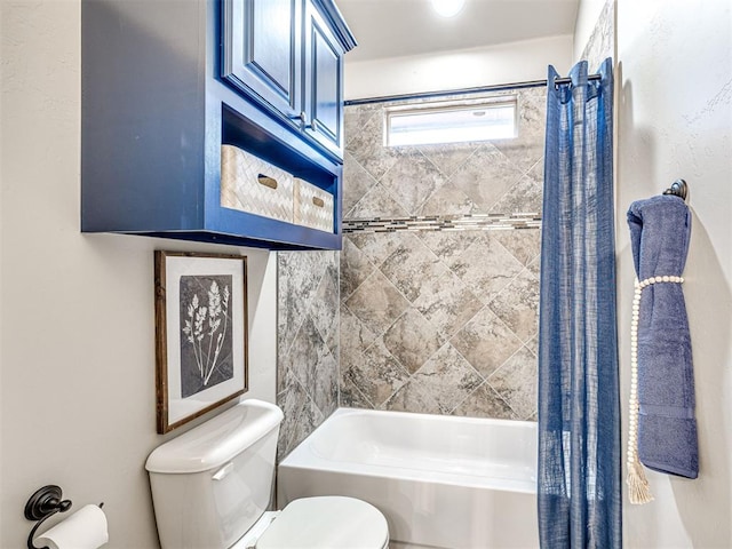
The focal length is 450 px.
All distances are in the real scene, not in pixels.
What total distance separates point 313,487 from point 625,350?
142cm

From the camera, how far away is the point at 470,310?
9.05 ft

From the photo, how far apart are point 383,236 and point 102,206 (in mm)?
1977

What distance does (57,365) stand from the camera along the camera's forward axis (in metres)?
1.02

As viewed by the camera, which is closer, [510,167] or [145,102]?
[145,102]

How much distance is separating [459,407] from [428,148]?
64.2 inches

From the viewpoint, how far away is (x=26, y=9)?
0.97 m

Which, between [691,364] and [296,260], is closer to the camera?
[691,364]

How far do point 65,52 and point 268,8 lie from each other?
1.67ft

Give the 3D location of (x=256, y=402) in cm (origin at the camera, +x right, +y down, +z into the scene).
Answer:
(-43, 50, 175)

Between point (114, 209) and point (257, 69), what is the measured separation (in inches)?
19.8

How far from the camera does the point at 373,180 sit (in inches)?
115

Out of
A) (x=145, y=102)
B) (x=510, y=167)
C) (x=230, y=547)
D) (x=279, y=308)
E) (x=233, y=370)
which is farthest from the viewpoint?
(x=510, y=167)

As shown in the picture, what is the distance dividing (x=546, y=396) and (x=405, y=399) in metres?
1.37

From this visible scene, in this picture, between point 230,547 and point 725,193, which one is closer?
point 725,193

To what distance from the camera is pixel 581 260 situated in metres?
1.60

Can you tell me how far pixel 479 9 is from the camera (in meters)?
2.44

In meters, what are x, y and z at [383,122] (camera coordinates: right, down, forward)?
(0.11, -0.98, 2.90)

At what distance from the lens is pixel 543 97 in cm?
263

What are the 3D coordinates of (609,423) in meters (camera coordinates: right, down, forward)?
(0.82, 0.50, 1.51)

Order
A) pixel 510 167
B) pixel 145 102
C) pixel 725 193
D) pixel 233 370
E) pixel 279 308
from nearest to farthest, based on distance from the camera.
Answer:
pixel 725 193, pixel 145 102, pixel 233 370, pixel 279 308, pixel 510 167

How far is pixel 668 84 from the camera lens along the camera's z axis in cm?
112

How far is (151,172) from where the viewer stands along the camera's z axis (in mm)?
1035
